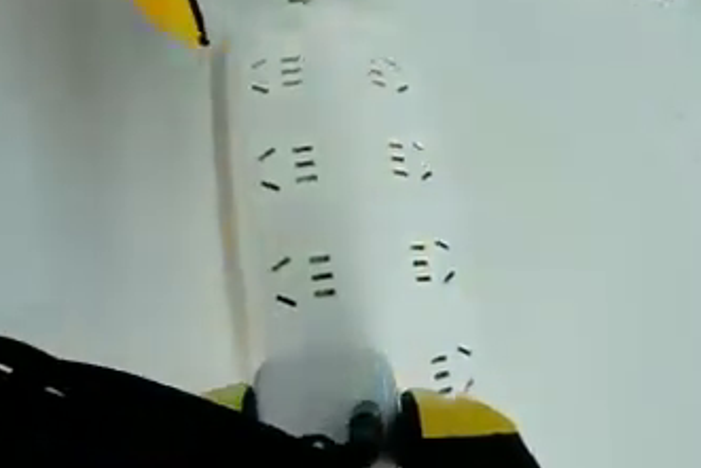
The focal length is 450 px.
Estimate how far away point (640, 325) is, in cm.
23.6
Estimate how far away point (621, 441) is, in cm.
20.7
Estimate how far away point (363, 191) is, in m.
0.195
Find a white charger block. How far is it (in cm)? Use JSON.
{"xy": [352, 280], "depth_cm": 17.9}
